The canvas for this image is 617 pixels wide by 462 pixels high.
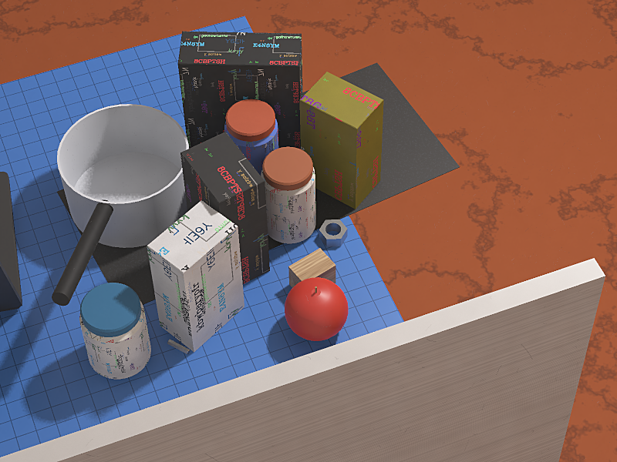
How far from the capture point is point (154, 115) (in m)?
1.942

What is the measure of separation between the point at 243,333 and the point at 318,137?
0.271m

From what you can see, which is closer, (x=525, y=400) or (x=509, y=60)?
(x=525, y=400)

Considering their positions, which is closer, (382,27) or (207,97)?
(207,97)

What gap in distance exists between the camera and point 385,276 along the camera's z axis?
2.761 m

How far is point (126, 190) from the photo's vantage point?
6.455ft

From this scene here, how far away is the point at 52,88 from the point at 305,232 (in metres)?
0.458

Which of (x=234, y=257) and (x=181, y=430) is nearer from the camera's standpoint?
(x=181, y=430)

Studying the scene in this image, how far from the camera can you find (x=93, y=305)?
1729 millimetres

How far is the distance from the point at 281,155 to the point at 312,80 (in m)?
1.250

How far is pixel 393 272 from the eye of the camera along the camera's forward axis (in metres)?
2.766

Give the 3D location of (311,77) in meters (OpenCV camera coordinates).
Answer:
(0.006, -0.323, 3.078)

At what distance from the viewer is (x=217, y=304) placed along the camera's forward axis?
1.792m

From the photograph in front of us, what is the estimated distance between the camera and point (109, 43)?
10.325 ft

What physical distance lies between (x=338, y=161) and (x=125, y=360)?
0.382 m

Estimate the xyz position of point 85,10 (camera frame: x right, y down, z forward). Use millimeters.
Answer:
(-488, -484, 3211)

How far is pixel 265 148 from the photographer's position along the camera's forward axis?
6.084 feet

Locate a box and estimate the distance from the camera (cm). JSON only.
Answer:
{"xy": [342, 138], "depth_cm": 185.2}
